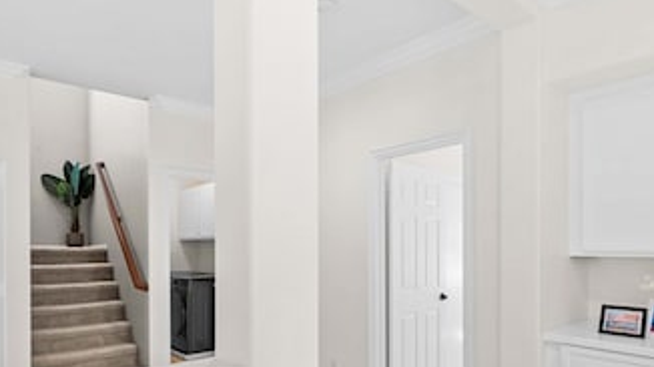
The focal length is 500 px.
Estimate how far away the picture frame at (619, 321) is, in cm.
252.3
